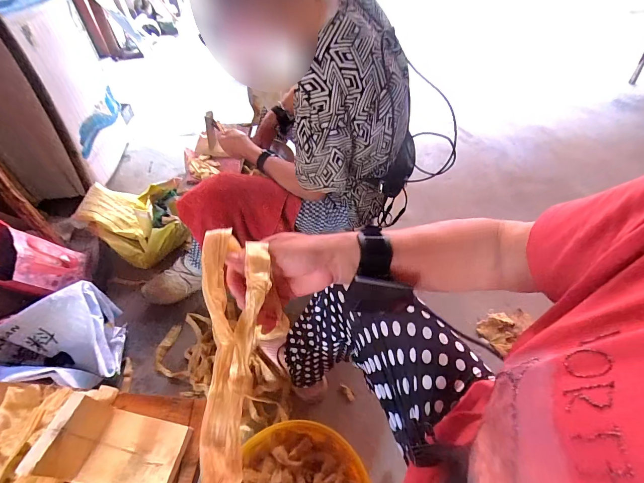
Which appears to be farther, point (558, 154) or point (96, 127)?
point (558, 154)

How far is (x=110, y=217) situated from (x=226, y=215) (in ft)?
1.839

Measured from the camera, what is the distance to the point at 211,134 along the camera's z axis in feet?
3.180

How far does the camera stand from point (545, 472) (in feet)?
0.579

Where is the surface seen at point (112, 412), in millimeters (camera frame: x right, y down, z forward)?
(-252, 206, 380)

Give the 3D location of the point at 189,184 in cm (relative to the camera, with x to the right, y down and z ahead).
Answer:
(-38.2, -16.5, 91.1)

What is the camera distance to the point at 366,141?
722 millimetres

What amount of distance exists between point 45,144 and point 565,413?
4.887ft

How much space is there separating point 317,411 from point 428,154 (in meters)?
1.234

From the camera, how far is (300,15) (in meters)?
0.704

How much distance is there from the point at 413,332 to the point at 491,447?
232mm

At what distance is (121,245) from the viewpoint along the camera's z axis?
1.034 m

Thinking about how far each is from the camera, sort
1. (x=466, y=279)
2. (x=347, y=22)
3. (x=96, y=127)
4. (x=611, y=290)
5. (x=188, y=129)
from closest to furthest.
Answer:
(x=611, y=290)
(x=466, y=279)
(x=347, y=22)
(x=96, y=127)
(x=188, y=129)

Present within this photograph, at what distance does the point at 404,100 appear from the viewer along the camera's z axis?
0.688 meters

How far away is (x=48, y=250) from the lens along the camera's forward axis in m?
0.893

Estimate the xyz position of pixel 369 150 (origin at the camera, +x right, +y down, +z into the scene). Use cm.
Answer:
(11.1, -21.4, 74.4)

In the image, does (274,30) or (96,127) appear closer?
(274,30)

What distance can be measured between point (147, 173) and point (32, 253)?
29.46 inches

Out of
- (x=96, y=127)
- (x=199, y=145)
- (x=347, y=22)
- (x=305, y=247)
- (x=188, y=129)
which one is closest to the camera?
(x=305, y=247)

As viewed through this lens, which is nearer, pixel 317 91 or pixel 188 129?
pixel 317 91

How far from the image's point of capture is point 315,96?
598mm

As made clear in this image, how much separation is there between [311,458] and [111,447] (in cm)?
32.7

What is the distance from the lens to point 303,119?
0.631 m
